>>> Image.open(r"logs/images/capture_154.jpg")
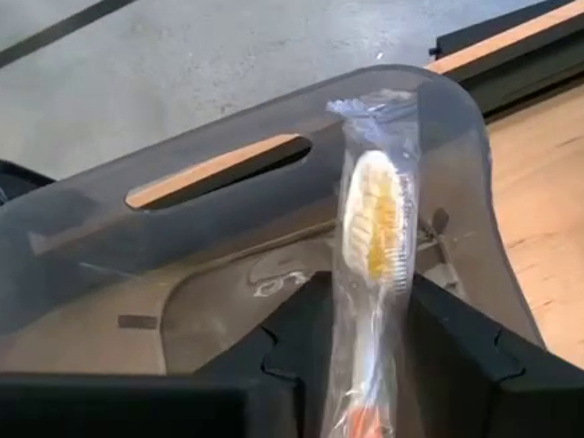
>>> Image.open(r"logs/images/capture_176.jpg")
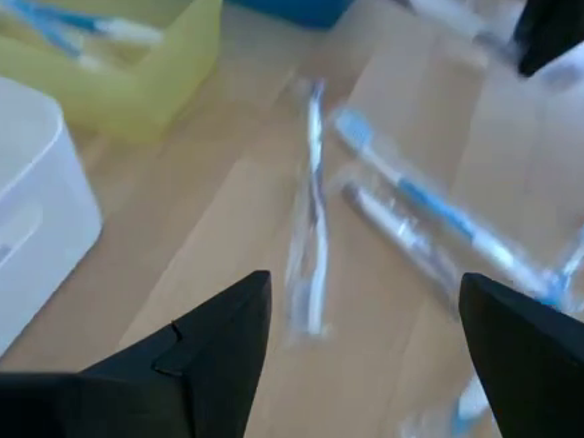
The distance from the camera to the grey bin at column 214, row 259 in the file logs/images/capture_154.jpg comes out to 185 millimeters.
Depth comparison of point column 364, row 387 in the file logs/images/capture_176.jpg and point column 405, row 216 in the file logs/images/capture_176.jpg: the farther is point column 405, row 216 in the file logs/images/capture_176.jpg.
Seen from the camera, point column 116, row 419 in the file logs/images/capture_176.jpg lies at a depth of 44 millimeters.
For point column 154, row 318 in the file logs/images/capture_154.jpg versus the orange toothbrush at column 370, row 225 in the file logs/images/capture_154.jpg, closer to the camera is the orange toothbrush at column 370, row 225 in the file logs/images/capture_154.jpg.
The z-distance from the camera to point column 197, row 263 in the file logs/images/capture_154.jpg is 186 millimeters.
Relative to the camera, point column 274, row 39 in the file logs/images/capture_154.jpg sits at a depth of 1239 millimeters.
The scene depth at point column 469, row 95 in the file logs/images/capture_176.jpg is 332 millimeters.
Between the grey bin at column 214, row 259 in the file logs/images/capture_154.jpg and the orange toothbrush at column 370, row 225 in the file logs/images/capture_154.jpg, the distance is 98 millimeters.
